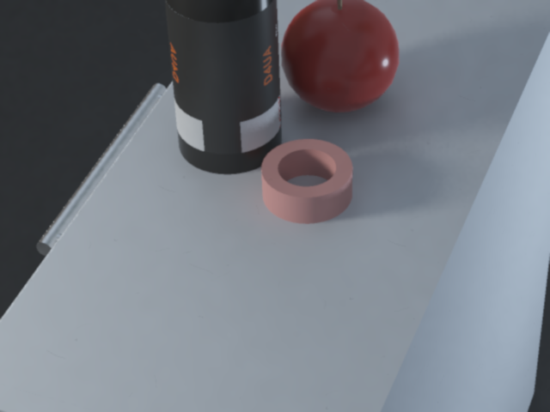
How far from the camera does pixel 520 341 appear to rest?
117.7cm

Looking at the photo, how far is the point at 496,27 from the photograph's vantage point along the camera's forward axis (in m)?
0.987

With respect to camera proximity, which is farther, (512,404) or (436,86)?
(512,404)

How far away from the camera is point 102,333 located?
797mm

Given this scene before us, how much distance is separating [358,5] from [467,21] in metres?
0.118

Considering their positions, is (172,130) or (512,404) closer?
(172,130)

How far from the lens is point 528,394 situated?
130.3 cm

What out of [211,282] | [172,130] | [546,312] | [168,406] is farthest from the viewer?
[546,312]

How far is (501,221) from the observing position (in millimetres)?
968

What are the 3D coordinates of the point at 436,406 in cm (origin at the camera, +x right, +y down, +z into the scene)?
(9.3, 11.5, 89.7)

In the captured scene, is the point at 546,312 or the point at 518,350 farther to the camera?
the point at 546,312

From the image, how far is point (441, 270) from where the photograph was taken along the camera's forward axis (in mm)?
823

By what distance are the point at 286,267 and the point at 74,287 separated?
0.112 meters

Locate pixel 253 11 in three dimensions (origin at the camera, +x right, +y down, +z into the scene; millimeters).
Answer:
(-11, -102, 822)

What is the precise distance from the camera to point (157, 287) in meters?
0.821

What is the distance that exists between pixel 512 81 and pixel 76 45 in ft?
2.881

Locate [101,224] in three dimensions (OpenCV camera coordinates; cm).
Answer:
(-9.5, 1.0, 85.9)

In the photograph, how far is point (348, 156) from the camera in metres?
0.866

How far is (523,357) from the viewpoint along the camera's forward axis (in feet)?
3.994

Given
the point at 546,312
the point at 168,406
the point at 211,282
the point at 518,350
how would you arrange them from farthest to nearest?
the point at 546,312 → the point at 518,350 → the point at 211,282 → the point at 168,406

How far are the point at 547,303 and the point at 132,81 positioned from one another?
1.741 feet

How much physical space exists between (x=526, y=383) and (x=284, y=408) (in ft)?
1.815

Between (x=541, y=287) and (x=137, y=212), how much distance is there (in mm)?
464
